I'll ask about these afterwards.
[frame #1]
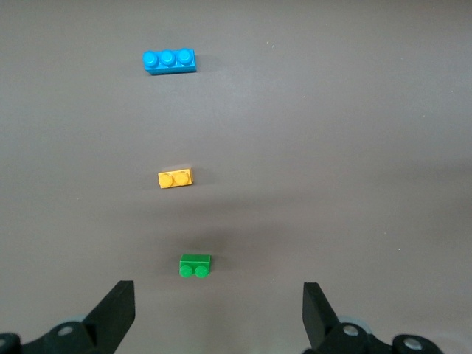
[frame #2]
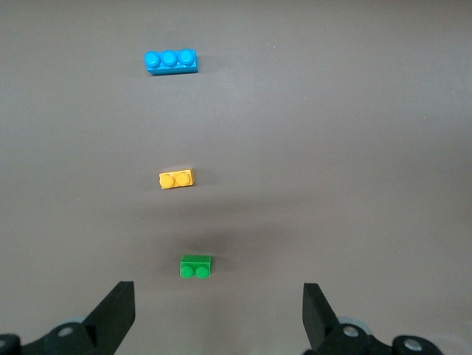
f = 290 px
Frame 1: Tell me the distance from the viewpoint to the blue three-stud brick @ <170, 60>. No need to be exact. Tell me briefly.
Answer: I'd estimate 0.52 m.
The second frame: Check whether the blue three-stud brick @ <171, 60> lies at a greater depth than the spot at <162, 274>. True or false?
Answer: false
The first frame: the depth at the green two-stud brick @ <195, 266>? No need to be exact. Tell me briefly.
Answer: I'd estimate 0.60 m.
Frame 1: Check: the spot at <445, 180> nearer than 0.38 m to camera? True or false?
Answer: false
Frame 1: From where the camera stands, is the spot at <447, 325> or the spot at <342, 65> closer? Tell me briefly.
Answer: The spot at <342, 65> is nearer.
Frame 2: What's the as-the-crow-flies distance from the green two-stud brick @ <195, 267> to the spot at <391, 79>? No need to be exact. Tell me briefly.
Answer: That's roughly 0.57 m.
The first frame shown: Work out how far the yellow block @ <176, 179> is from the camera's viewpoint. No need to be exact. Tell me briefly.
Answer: That's 0.56 m.
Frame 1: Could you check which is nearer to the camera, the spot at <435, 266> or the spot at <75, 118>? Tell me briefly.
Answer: Should be the spot at <75, 118>.
